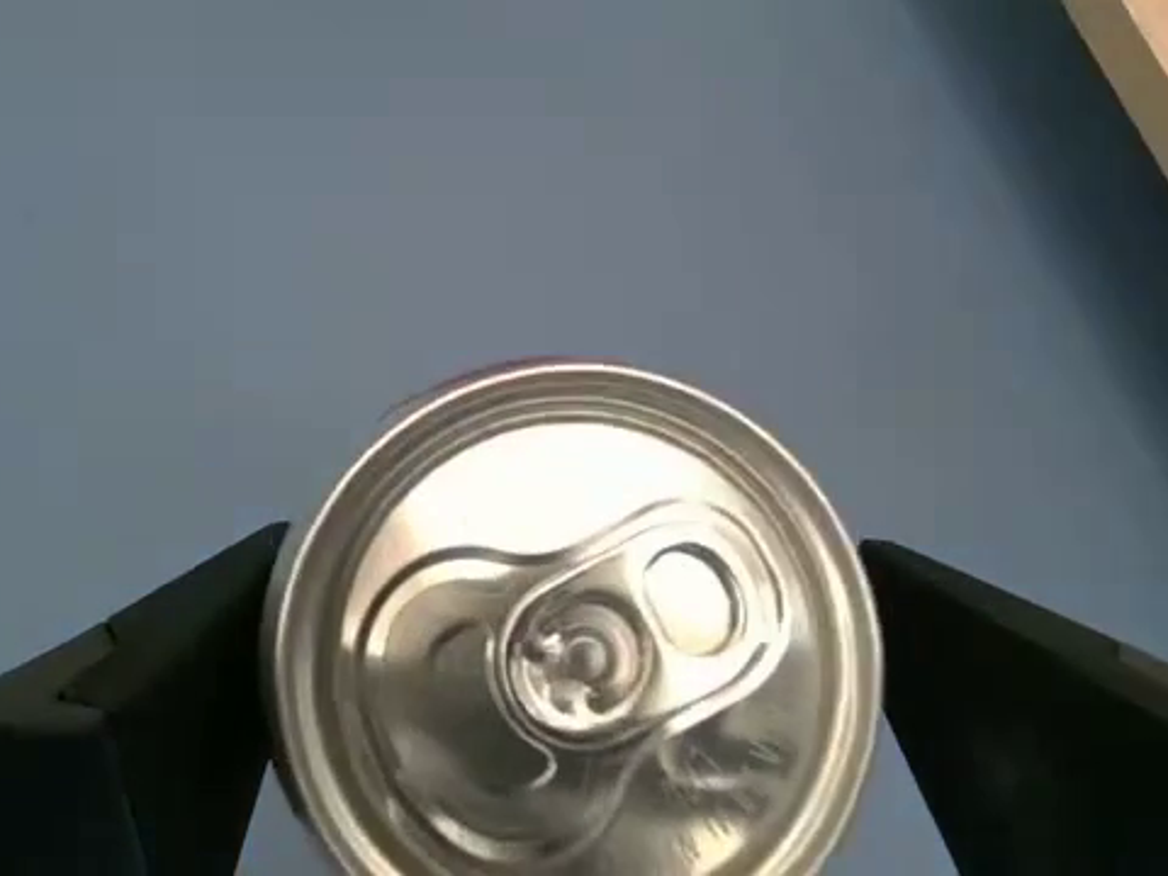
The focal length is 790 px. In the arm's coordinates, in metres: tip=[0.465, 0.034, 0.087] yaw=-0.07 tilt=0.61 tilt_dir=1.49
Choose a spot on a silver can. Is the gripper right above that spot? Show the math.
Silver can: at (573, 636)
Going straight down, the gripper lands at: (591, 575)
Offset right in the picture ≈ -0.005 m
Offset up in the picture ≈ -0.008 m
Picture right, in the arm's axes = (cos(yaw), sin(yaw)) = (cos(-0.07), sin(-0.07)) = (0.998, -0.070)
Picture up, in the arm's axes = (-sin(yaw), cos(yaw)) = (0.070, 0.998)
Move = offset right × picture right + offset up × picture up = -0.005 × (0.998, -0.070) + (-0.008) × (0.070, 0.998) = (-0.006, -0.008) m
Goal = tip + move = (0.465, 0.034) + (-0.006, -0.008) = (0.459, 0.026) m
Distance to move = √((-0.006)² + (-0.008)²) = 0.010 m
Lined up (within 0.02 m)? 0.010 < 0.02, so yes
